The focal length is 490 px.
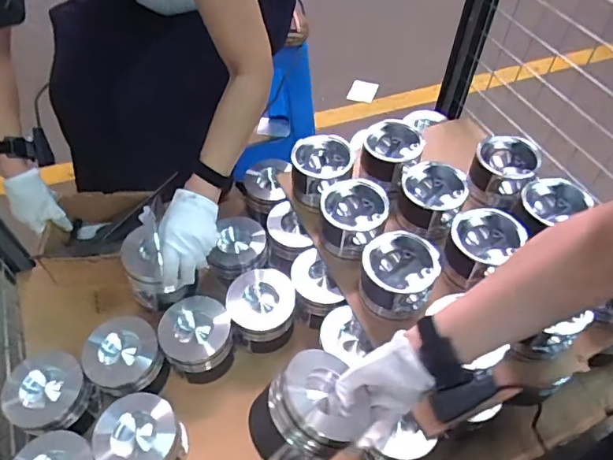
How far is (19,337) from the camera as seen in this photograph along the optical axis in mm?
851

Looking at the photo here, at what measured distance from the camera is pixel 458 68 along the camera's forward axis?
41.05 inches

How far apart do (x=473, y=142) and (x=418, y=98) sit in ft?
1.891

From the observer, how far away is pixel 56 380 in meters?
0.734

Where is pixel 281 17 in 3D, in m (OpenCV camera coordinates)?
(-0.043, -0.367, 0.842)

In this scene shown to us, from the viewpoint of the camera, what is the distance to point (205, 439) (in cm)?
75.4

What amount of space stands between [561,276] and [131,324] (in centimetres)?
62.1

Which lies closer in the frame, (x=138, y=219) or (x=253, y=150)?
(x=138, y=219)

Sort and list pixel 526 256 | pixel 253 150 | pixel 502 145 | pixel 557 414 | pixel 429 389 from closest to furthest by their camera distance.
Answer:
pixel 526 256 → pixel 429 389 → pixel 557 414 → pixel 502 145 → pixel 253 150

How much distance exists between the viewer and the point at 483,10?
0.913m

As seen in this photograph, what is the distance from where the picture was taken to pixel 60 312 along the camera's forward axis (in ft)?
2.888

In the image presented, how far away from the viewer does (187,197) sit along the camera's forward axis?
74.5cm

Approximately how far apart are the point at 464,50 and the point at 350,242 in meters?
0.506

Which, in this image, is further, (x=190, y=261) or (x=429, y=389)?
(x=190, y=261)

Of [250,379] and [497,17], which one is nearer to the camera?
[250,379]

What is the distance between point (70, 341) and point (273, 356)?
0.366 metres

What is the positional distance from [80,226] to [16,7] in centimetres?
59.9

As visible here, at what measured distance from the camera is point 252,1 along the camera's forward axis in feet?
2.307

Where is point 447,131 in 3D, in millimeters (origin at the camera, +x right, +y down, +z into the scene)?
(310, -215, 1067)

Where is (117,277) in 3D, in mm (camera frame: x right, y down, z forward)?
(-351, 88, 902)

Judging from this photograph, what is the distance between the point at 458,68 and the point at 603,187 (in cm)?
38.4

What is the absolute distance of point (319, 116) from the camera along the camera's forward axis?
154.2cm

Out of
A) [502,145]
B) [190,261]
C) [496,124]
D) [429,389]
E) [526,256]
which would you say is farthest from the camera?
[496,124]
